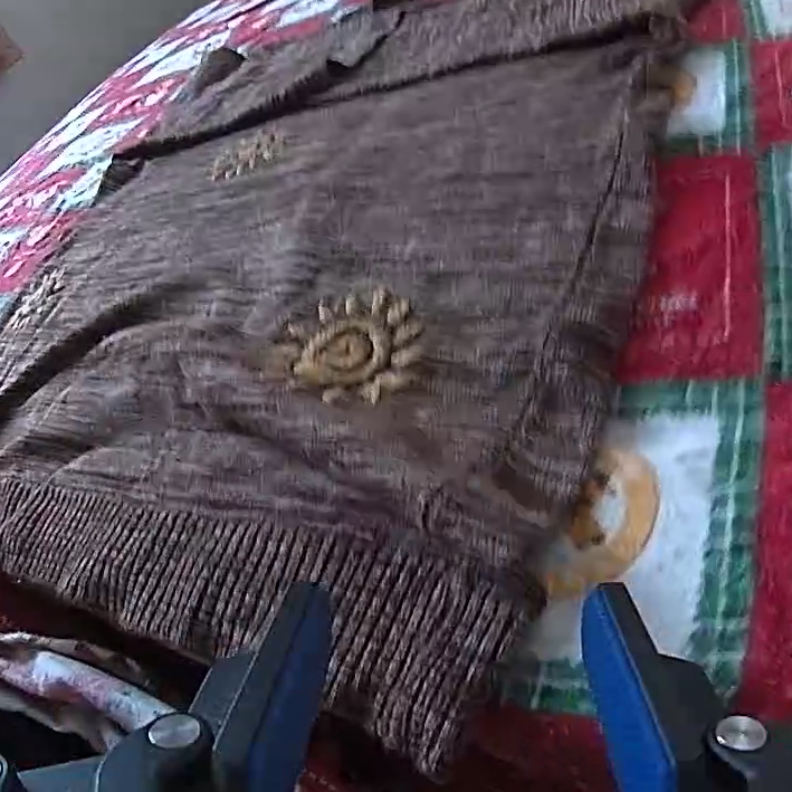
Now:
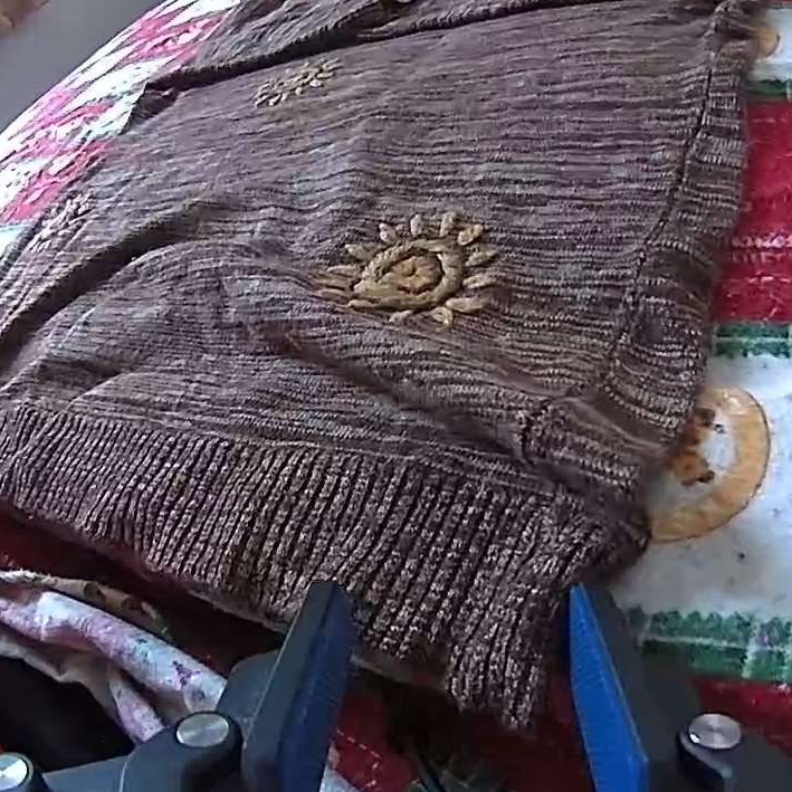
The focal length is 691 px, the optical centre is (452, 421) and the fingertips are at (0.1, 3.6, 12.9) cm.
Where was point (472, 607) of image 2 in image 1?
[389, 659]
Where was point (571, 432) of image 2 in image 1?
[462, 514]
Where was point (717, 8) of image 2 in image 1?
[635, 62]
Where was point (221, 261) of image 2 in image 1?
[178, 345]
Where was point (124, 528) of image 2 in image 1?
[99, 592]
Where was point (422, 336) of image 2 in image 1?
[347, 418]
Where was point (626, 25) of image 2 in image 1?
[551, 85]
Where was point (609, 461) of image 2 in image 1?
[492, 540]
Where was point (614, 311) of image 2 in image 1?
[523, 382]
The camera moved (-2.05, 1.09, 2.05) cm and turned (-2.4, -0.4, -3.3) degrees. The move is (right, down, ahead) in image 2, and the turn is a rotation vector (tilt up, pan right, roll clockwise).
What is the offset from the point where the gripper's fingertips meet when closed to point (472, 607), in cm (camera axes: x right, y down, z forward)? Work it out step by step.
Match in image 1: (389, 659)
Lens distortion: small
Corrected for the turn = (389, 659) rotated by (2.4, 0.4, 3.3) degrees = (382, 623)
Disparity in x = 382 − 472 = -90 px
Pixels from centre = 382 − 452 = -70 px
Depth = (focal length × move right − pixels from centre × move ahead) / disparity = (691 × (-2.05) − (-70) × 2.05) / (-90) = (-1416.55 − (-143.5)) / (-90) = -1273.05 / (-90) = 14.1 cm
Right of the camera = (x − centre x) × depth / focal length = (472 − 452) × 14.1 / 691 = 0.4 cm
Down from the camera = (y − centre y) × depth / focal length = (607 − 421) × 14.1 / 691 = 3.8 cm
From the fingertips = (right, down, depth) − fingertips = (0.4, 3.8, 14.1) − (0.1, 3.6, 12.9) = (0.3, 0.2, 1.2) cm
Between the fingers? maybe
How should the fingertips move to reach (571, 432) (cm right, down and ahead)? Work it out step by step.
Match in image 1: (462, 514)
Lens distortion: small
Corrected for the turn = (462, 514) rotated by (2.4, 0.4, 3.3) degrees = (462, 485)
Disparity in x = 462 − 571 = -109 px
Pixels from centre = 462 − 452 = 10 px
Depth = (focal length × move right − pixels from centre × move ahead) / disparity = (691 × (-2.05) − 10 × 2.05) / (-109) = (-1416.55 − 20.5) / (-109) = -1437.05 / (-109) = 13.2 cm
Right of the camera = (x − centre x) × depth / focal length = (571 − 452) × 13.2 / 691 = 2.3 cm
Down from the camera = (y − centre y) × depth / focal length = (432 − 421) × 13.2 / 691 = 0.2 cm
From the fingertips = (right, down, depth) − fingertips = (2.3, 0.2, 13.2) − (0.1, 3.6, 12.9) = (2.2, -3.4, 0.3) cm
Between the fingers? no
